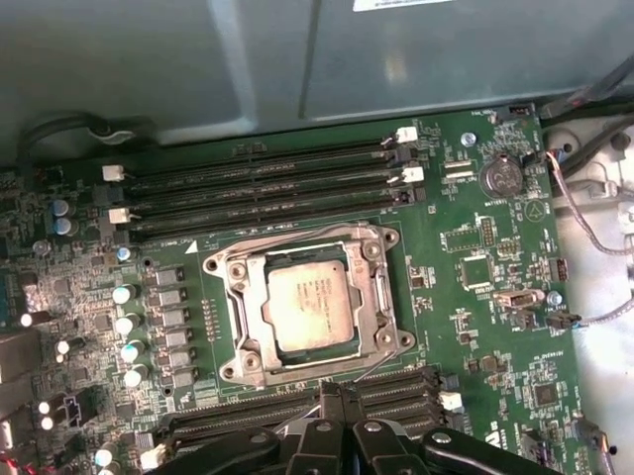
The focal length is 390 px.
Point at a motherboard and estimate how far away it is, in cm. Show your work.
Pixel: (190, 284)
Edge pixels: (16, 342), (563, 288)
Span in the image = sqrt((563 - 16)^2 + (342 - 288)^2) = 550 px
Physical span ≈ 28.2 cm
Distance = focal length * physical span / span in the image = 390 * 28.2 / 550 = 20.0 cm
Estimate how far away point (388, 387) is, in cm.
20.4
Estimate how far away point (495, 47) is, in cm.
14.7
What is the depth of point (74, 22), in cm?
10.3
